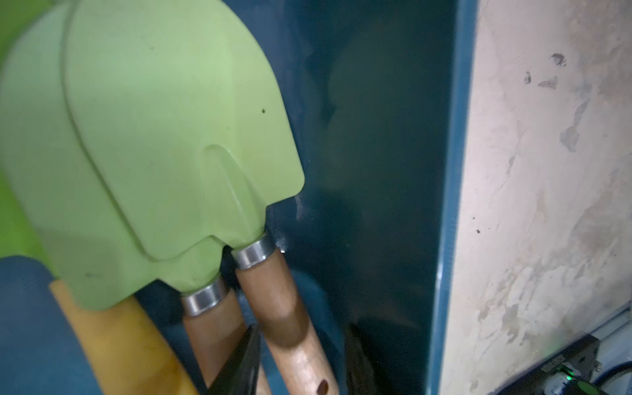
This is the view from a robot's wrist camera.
Compared with the fingertips, the thicker wooden handle located at (216,329) sits off to the side by 3.5 cm to the left.
The camera sees the thicker wooden handle located at (216,329) at a depth of 8.6 cm.
